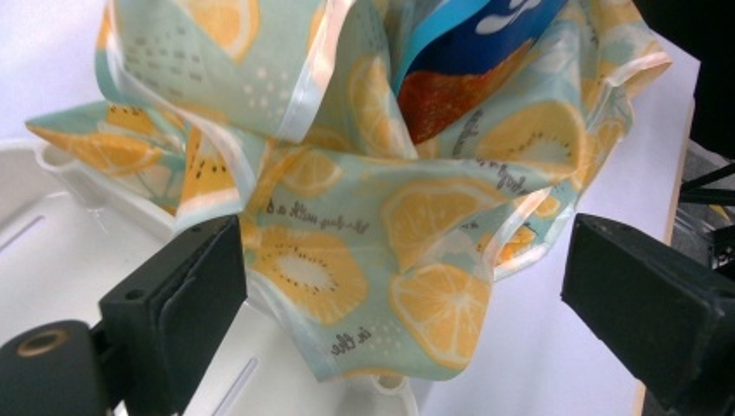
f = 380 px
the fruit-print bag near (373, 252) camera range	14.3 cm.
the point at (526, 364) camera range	20.8 cm.
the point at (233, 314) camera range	8.8 cm.
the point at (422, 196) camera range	12.8 cm.
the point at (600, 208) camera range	26.7 cm.
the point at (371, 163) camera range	12.4 cm.
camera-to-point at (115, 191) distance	15.3 cm.
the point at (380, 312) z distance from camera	14.3 cm.
